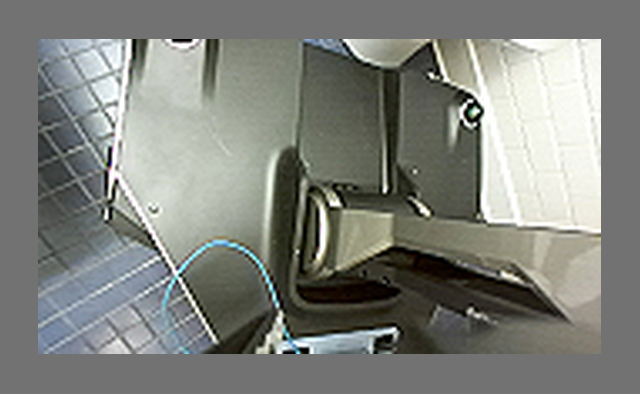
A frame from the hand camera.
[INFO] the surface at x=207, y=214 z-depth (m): 0.383
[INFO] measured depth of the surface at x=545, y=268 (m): 0.182
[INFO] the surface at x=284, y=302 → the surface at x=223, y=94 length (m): 0.292
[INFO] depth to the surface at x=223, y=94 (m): 0.399
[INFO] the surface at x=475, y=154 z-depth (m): 0.593
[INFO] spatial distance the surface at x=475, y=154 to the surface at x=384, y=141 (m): 0.206
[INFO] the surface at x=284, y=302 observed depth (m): 0.411
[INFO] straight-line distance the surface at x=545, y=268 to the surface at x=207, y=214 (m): 0.345
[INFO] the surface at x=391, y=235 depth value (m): 0.291
